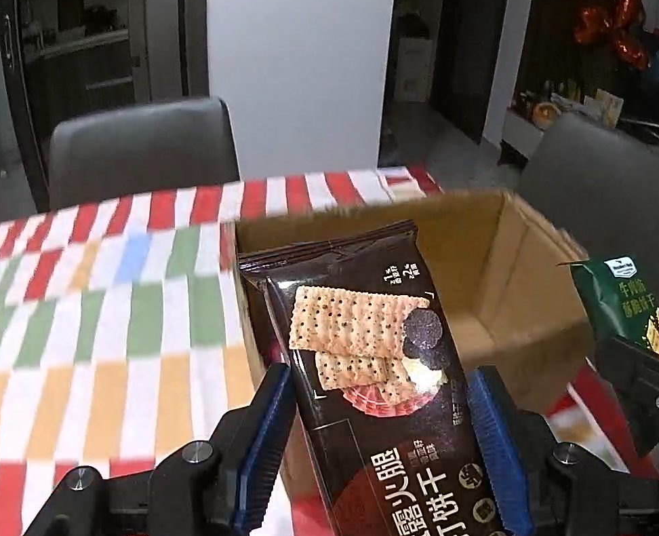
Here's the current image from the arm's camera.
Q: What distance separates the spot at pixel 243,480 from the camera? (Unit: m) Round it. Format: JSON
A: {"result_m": 0.08}
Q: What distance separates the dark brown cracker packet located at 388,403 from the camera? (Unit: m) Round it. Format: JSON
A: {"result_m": 0.11}
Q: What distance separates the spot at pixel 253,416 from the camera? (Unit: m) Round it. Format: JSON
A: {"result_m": 0.09}
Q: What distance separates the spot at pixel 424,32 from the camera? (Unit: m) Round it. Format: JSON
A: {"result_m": 3.15}
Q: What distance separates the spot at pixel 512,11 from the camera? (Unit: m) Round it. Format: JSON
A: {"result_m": 2.05}
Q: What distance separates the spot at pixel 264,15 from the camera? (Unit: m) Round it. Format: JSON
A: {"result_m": 1.11}
